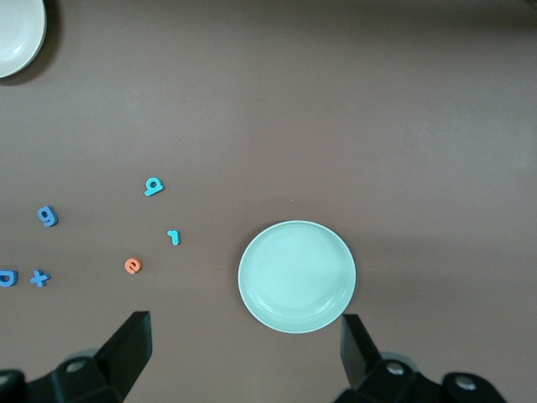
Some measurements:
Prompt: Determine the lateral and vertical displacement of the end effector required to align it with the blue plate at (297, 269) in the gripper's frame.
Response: 6.1cm to the right and 10.1cm down.

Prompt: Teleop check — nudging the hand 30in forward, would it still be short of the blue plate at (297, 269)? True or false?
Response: False.

